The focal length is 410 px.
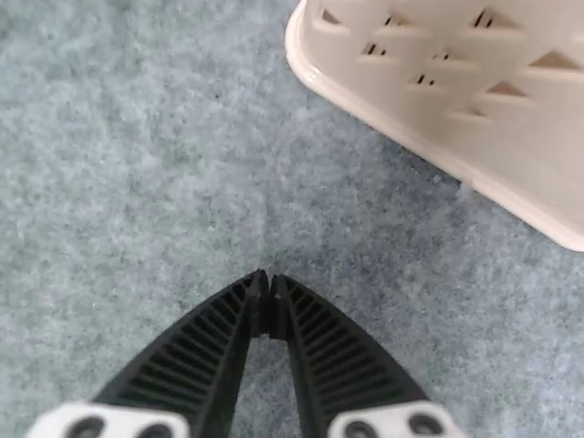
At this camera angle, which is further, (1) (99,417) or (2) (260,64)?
(2) (260,64)

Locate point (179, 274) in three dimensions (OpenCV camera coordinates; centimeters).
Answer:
(-3.9, 1.7, 13.2)

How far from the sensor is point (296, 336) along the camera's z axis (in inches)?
4.00

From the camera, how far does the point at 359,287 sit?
14.1 centimetres

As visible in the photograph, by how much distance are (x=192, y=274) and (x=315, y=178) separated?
52 mm

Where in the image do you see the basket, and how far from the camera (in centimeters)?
[456,92], 11.2 centimeters

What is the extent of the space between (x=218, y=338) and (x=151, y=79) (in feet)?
0.286

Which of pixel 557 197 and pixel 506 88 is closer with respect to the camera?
pixel 506 88

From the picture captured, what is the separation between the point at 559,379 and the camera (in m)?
0.150

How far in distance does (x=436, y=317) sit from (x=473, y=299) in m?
0.015

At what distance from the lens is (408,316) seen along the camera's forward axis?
14.3 cm

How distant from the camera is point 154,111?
13.5cm

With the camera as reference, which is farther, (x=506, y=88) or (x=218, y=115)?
(x=218, y=115)

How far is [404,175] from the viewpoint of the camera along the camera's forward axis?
0.147 metres

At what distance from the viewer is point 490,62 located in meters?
0.095

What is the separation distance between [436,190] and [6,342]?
0.147m

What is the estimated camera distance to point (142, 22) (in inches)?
5.38

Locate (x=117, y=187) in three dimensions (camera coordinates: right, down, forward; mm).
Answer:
(-58, -10, 131)
